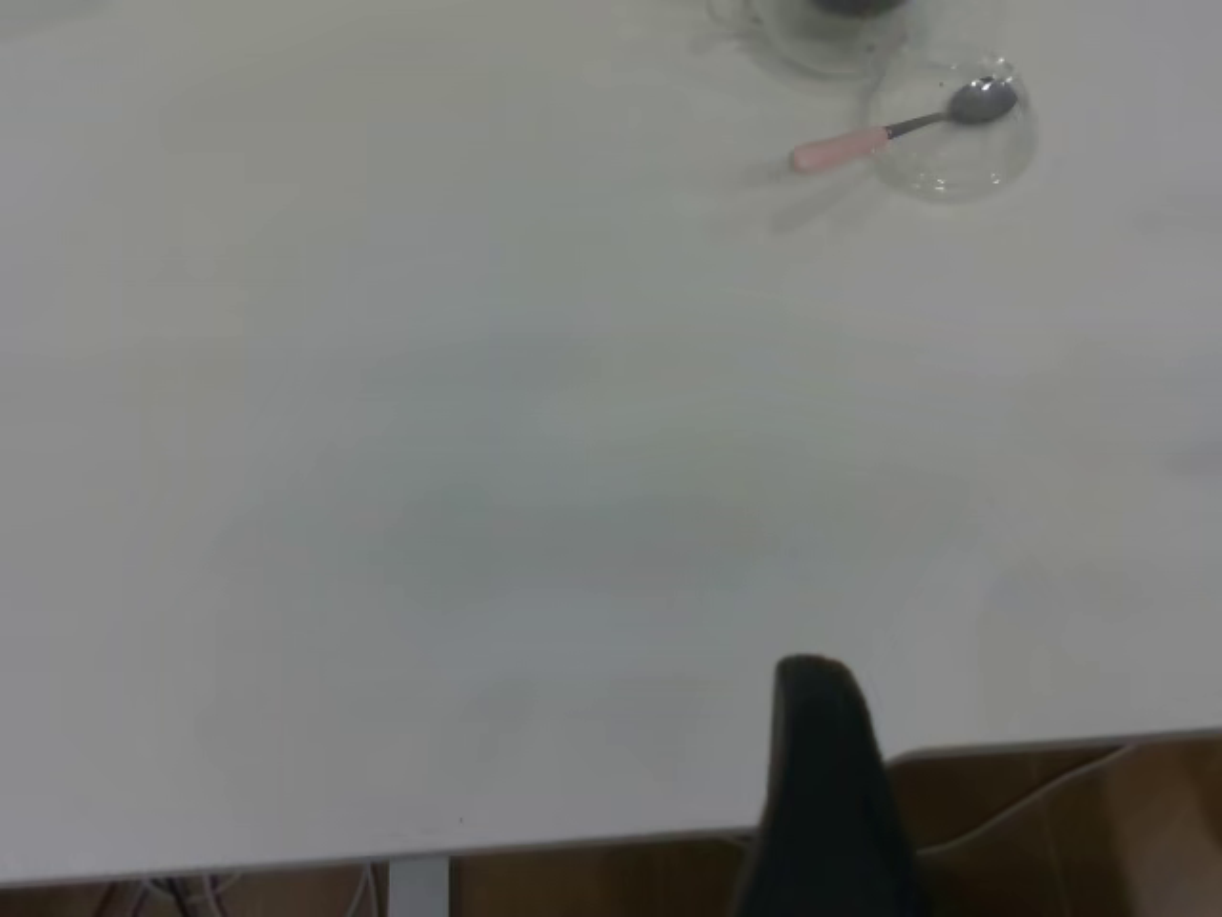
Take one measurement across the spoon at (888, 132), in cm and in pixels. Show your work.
Physical span ~ 12.0 cm
Edge pixels: (791, 165), (1014, 90)
Apparent span = sqrt((1014 - 791)**2 + (165 - 90)**2) = 235 px
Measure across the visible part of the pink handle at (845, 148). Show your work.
Physical span ~ 5.1 cm
Edge pixels: (791, 162), (889, 137)
Apparent span = sqrt((889 - 791)**2 + (162 - 137)**2) = 101 px
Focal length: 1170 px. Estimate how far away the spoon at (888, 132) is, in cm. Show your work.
Distance = focal length * physical span / apparent span = 1170 * 12.0 / 235 = 59.7 cm
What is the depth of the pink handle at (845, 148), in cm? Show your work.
Distance = focal length * physical span / apparent span = 1170 * 5.1 / 101 = 59.1 cm
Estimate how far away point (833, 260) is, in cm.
55.7
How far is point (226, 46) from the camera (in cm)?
62.2
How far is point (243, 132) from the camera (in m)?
0.597
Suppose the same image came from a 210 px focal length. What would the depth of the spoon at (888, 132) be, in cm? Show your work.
Distance = focal length * physical span / apparent span = 210 * 12.0 / 235 = 10.7 cm
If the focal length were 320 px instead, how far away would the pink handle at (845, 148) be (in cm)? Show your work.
Distance = focal length * physical span / apparent span = 320 * 5.1 / 101 = 16.2 cm
